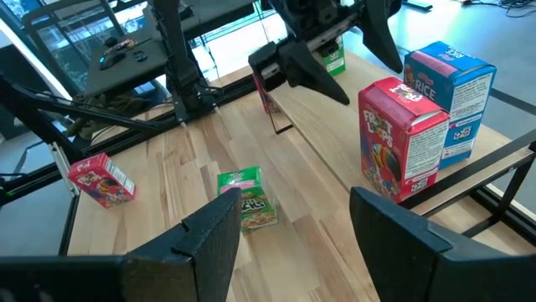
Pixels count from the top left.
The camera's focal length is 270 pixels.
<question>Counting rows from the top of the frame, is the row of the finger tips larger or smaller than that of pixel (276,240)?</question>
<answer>smaller</answer>
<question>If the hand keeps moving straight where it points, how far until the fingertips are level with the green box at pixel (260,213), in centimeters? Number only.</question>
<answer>30.3</answer>
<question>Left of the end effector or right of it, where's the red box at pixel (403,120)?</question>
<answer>right</answer>
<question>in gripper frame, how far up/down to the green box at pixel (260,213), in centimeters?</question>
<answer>20.7 down</answer>
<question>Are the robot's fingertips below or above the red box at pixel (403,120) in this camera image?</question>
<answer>below</answer>
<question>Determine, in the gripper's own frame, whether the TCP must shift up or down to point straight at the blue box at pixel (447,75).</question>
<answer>up</answer>
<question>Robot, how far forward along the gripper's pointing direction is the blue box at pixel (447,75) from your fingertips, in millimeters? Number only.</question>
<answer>154</answer>
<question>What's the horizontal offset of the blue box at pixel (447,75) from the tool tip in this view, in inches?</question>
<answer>5.7 to the right</answer>
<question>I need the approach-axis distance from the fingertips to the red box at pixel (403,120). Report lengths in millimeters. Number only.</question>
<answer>116</answer>
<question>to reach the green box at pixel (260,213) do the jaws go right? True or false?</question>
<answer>false</answer>
